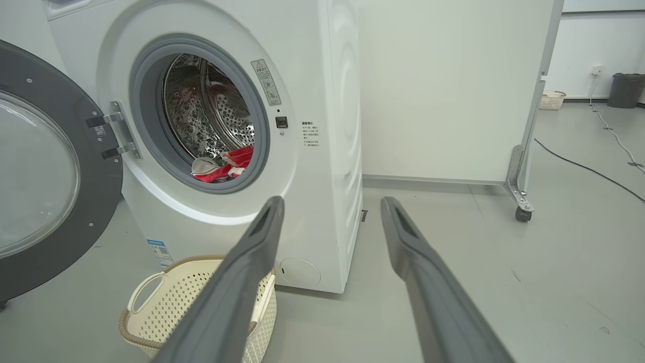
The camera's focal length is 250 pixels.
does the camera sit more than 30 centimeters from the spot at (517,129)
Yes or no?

yes

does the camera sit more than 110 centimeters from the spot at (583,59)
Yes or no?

yes

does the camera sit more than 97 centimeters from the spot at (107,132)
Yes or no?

no

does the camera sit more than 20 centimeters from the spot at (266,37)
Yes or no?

yes

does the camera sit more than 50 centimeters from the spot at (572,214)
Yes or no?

yes

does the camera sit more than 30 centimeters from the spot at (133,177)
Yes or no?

yes

